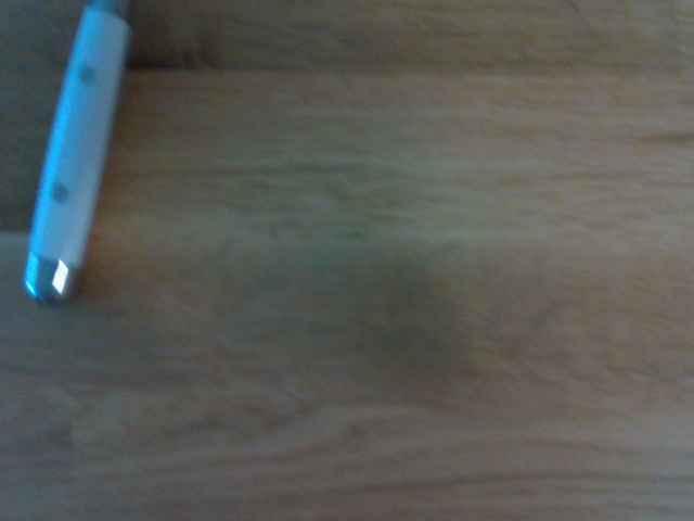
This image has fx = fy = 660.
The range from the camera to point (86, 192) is 213 mm.
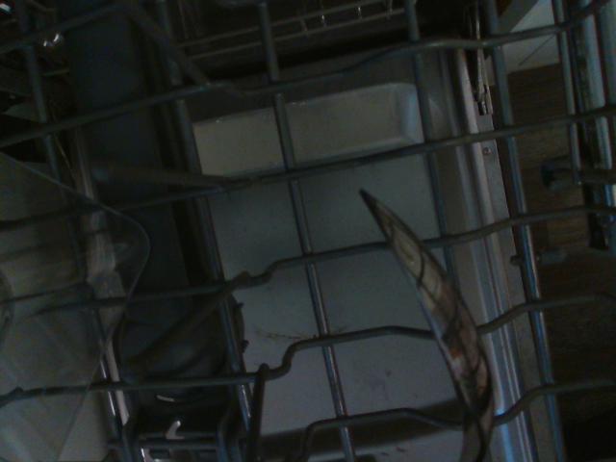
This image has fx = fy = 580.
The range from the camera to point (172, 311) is 214 mm.
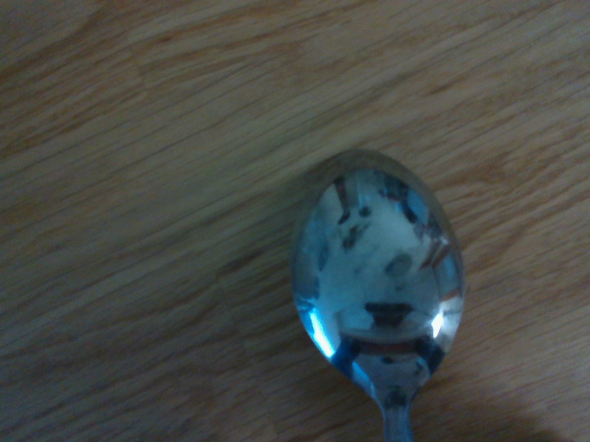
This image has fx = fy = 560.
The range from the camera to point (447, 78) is 151 mm.
